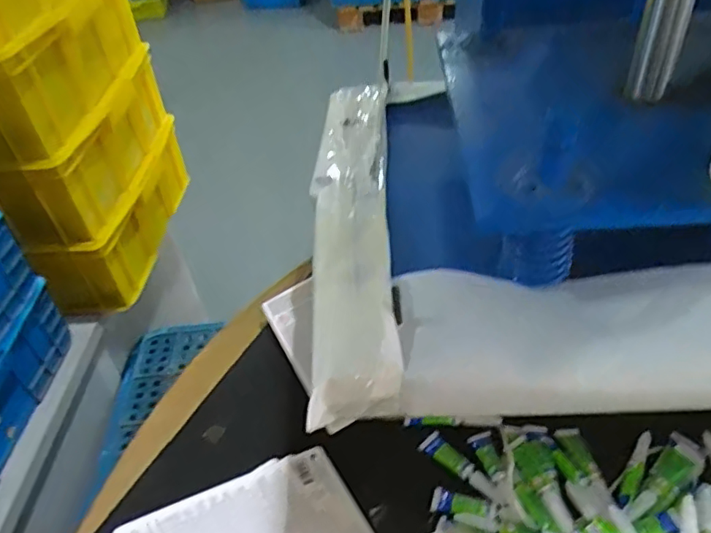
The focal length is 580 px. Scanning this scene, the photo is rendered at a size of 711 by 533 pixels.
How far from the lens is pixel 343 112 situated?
608 millimetres

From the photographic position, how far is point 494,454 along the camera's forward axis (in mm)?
482

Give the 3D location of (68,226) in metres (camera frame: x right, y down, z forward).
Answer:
(-0.413, -0.057, 0.838)

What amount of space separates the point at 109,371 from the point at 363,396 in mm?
724

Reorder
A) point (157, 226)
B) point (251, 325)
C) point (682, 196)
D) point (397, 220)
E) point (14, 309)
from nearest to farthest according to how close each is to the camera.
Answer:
point (682, 196) → point (397, 220) → point (251, 325) → point (14, 309) → point (157, 226)

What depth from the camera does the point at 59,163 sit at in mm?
747

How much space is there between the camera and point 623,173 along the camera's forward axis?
0.373 metres

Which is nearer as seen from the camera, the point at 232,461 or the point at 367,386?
the point at 367,386

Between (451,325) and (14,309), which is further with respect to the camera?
(14,309)

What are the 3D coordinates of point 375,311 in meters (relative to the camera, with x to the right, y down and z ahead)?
(0.014, 0.030, 0.394)

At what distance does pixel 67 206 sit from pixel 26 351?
0.663ft

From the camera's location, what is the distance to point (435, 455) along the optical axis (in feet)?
1.606

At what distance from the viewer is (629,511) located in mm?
427

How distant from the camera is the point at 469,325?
38.2cm

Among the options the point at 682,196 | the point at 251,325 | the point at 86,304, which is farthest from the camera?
the point at 86,304

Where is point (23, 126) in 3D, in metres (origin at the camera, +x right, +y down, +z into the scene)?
(-0.391, -0.165, 0.688)

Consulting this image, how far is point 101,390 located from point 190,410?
460 millimetres

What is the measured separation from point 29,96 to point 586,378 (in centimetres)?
67.1

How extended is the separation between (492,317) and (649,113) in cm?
20.2

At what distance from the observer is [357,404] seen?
0.376 m

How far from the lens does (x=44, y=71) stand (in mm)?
704

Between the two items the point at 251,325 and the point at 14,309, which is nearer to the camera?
the point at 251,325

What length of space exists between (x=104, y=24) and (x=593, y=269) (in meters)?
0.789
